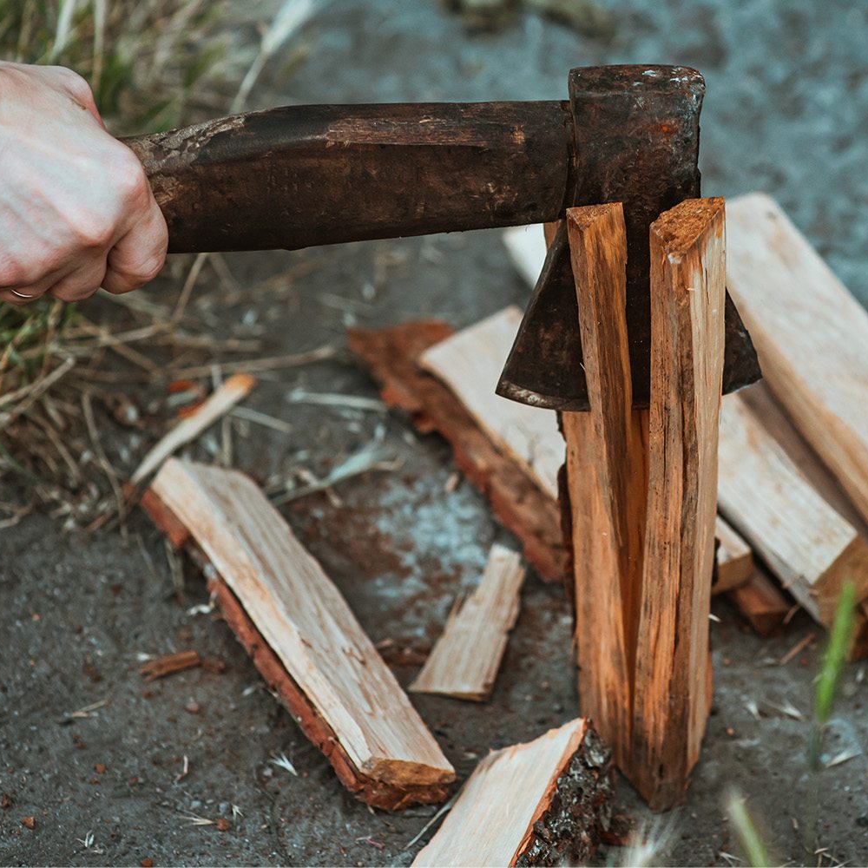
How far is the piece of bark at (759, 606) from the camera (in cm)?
265.0
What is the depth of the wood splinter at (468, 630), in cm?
260.4
